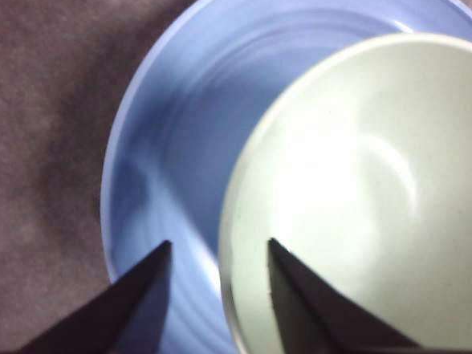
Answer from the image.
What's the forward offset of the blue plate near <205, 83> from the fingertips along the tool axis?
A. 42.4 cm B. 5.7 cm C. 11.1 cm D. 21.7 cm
B
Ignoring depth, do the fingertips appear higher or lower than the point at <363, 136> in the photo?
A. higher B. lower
B
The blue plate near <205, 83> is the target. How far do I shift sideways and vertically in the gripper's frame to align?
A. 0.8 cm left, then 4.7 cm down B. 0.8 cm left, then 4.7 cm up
B
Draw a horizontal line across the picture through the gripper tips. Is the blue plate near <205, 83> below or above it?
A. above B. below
A
